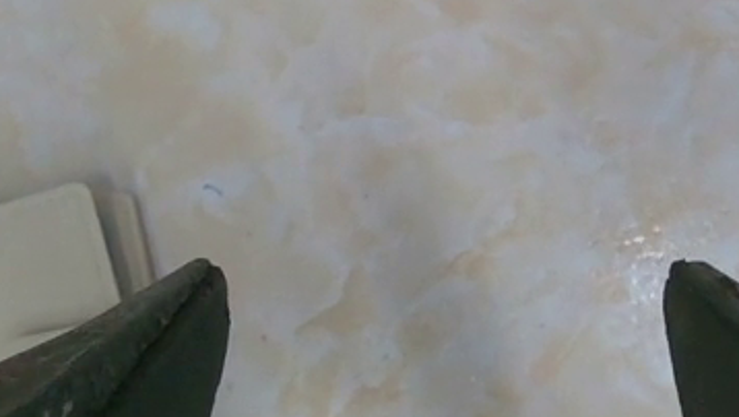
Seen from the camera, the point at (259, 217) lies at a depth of 289 mm.
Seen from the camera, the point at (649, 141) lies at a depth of 276 mm.
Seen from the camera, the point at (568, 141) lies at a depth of 279 mm.
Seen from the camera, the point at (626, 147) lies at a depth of 276 mm.
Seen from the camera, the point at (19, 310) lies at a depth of 284 mm.
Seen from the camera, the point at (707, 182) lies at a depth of 272 mm.
